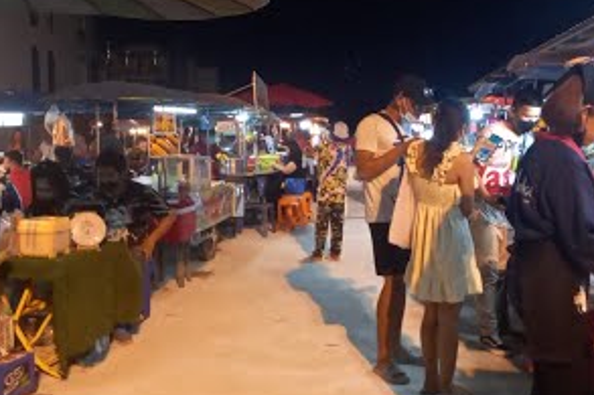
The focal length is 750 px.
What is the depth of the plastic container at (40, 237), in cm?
539.8
